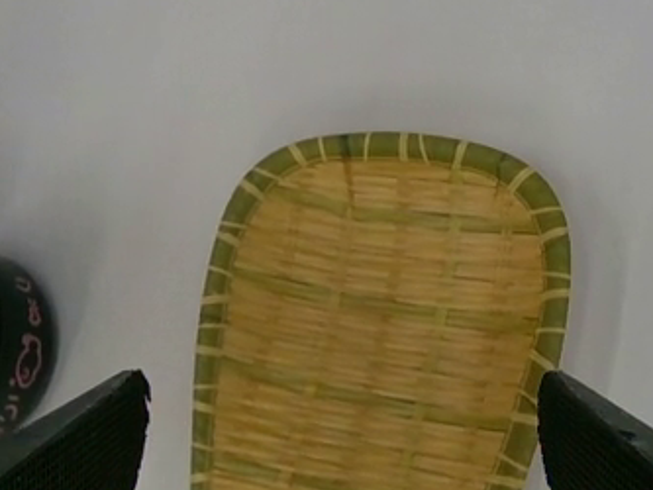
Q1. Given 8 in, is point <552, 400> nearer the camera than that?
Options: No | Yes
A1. Yes

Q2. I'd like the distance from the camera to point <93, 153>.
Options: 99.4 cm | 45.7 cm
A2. 45.7 cm

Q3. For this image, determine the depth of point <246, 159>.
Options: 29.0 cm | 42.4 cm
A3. 42.4 cm

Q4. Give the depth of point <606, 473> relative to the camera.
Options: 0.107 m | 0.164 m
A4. 0.107 m

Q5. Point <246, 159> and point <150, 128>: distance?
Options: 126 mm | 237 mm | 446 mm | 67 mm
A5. 67 mm

